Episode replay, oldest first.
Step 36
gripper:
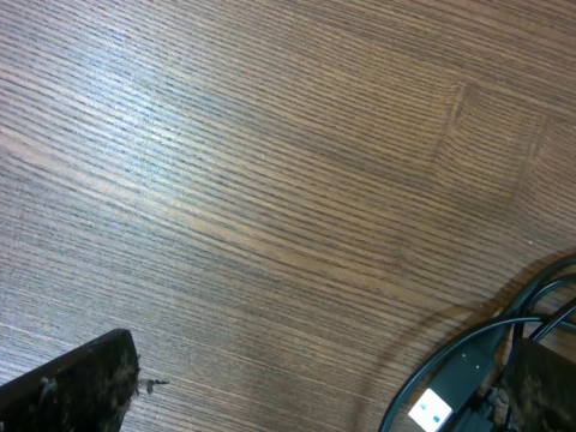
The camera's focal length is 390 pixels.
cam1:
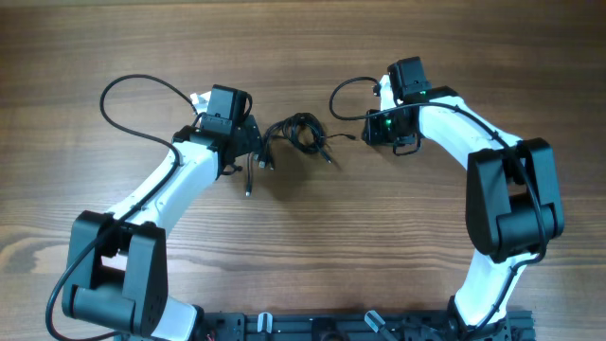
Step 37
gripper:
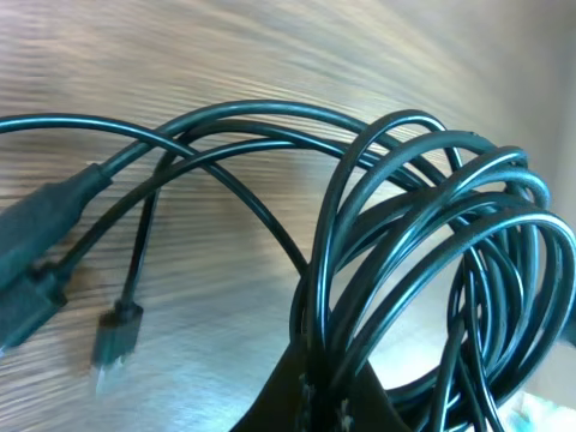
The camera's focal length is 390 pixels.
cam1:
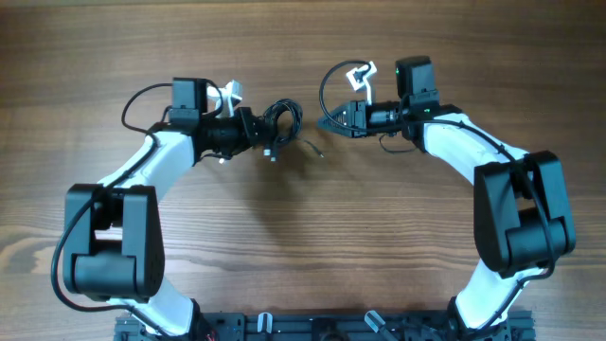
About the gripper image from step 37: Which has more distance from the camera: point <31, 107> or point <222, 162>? Point <222, 162>
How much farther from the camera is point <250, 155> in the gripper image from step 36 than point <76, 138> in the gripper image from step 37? 3.5 cm
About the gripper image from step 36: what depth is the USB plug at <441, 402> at 14.3 cm
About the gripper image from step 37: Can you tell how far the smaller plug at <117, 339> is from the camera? 13.4 cm
